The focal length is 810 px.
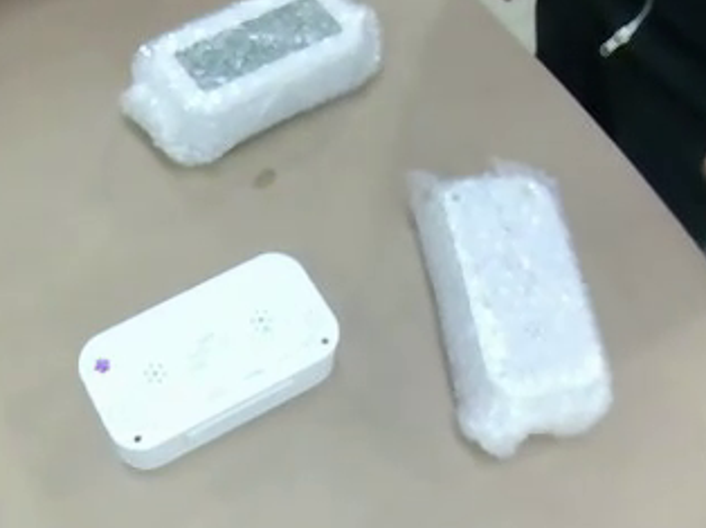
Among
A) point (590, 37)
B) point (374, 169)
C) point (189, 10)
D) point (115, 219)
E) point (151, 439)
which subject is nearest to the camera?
point (151, 439)

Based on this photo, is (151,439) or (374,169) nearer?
(151,439)

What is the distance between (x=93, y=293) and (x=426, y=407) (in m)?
0.212

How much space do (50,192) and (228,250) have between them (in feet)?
0.412

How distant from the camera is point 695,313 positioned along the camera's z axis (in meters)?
0.534

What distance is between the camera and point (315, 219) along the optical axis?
1.715 feet

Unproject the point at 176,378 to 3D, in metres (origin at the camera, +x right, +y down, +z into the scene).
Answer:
(-0.091, 0.059, 0.412)

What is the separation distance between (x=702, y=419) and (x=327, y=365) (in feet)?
0.836

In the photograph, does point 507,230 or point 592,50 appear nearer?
point 507,230

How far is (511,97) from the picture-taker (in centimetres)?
59.5

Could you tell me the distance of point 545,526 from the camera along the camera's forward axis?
45.2cm

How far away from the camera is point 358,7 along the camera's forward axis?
21.49 inches

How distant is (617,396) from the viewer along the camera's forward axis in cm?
49.6

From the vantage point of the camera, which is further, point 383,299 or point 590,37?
point 590,37

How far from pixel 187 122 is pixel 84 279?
117 millimetres

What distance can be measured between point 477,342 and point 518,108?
22.2cm

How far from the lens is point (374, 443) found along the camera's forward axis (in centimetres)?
46.1

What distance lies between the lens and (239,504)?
43.4 centimetres

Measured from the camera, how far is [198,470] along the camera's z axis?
43.9 cm

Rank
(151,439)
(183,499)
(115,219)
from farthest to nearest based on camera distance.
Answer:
(115,219)
(183,499)
(151,439)

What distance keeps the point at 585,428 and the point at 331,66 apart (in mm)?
279

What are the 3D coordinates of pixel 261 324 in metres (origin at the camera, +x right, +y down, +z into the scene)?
(-0.048, 0.032, 0.434)

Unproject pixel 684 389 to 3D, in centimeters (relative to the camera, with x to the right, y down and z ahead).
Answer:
(22.1, 7.8, 50.6)
